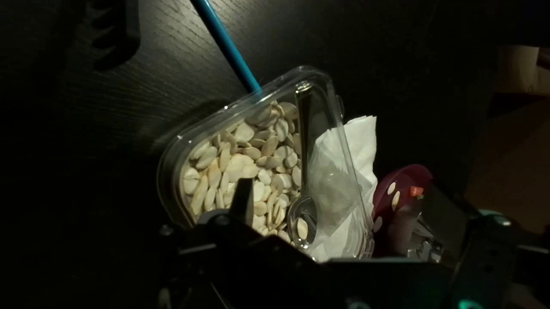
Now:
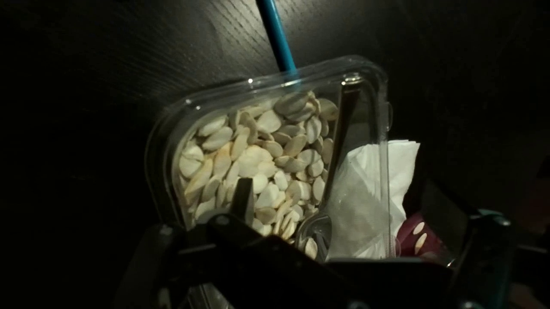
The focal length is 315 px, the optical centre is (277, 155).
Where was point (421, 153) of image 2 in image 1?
[379, 123]
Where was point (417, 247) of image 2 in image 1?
[394, 204]
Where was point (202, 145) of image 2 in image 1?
[195, 166]
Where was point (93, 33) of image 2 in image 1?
[83, 94]
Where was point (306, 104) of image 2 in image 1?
[271, 112]
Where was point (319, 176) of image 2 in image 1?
[295, 165]
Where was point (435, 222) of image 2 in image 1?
on the gripper
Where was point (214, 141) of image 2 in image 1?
[204, 160]
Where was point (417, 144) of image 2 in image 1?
[374, 117]
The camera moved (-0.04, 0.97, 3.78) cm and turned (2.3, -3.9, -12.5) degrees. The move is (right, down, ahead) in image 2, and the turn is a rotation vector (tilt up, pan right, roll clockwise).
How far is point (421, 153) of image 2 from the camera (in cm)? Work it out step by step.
Match in image 1: (379, 123)
Lens distortion: small
Corrected for the turn = (379, 123) rotated by (-2.3, 3.9, 12.5) degrees = (406, 161)
Disparity in x = 406 − 421 = -15 px
Pixels from centre = 406 − 277 = 129 px
Depth = (focal length × move right − pixels from centre × move ahead) ÷ disparity = (315 × (-0.04) − 129 × 3.78) ÷ (-15) = (-12.6 − 487.62) ÷ (-15) = -500.22 ÷ (-15) = 33.3 cm
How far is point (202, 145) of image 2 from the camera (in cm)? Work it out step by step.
Match in image 1: (195, 166)
Lens distortion: small
Corrected for the turn = (195, 166) rotated by (-2.3, 3.9, 12.5) degrees = (216, 163)
Disparity in y = 163 − 145 = 18 px
Pixels from centre = 163 − 155 = 8 px
Depth = (focal length × move down − pixels from centre × move ahead) ÷ disparity = (315 × 0.97 − 8 × 3.78) ÷ 18 = (305.55 − 30.24) ÷ 18 = 275.31 ÷ 18 = 15.3 cm
